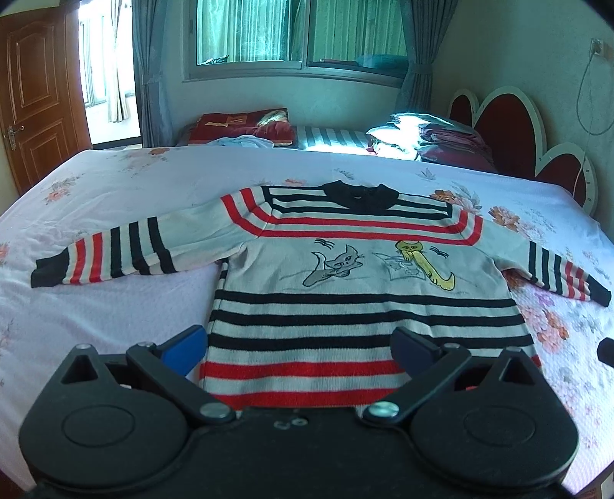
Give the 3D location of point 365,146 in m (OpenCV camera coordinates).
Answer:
(0.408, -0.713, 1.670)

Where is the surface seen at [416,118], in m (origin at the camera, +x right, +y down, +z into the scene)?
(0.598, -0.729, 1.260)

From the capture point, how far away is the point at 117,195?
53.1 centimetres

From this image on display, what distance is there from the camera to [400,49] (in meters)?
1.77

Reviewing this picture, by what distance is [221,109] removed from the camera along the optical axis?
1853mm

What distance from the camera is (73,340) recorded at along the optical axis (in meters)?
0.27

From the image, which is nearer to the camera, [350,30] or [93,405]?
[93,405]

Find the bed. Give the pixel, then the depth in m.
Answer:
(114,184), 0.563 m

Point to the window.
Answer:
(295,34)

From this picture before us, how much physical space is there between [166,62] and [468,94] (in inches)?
86.24

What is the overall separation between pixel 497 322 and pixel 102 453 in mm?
439

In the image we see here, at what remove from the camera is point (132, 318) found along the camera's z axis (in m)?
0.31

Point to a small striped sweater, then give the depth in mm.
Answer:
(360,276), 395 mm

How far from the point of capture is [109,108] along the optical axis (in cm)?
290.5

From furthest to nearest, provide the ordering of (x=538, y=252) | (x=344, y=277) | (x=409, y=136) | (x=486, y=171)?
(x=409, y=136), (x=486, y=171), (x=538, y=252), (x=344, y=277)

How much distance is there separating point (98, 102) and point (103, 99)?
113 millimetres

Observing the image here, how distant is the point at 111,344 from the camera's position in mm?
277

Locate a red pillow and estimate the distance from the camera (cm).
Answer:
(245, 125), 164.3 cm

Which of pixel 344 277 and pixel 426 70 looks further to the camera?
pixel 426 70

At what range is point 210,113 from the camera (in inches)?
72.97

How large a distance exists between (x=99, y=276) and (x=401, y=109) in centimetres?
214.2
